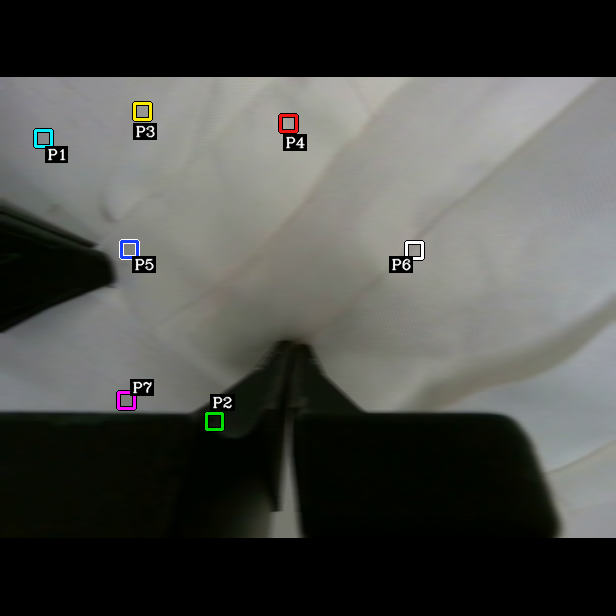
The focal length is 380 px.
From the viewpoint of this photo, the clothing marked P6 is 5 inches away.
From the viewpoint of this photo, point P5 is 6 inches away.
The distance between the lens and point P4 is 5 inches.
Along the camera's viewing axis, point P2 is 3 inches out.
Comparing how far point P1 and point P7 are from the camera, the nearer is point P1.
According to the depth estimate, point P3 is 6 inches from the camera.
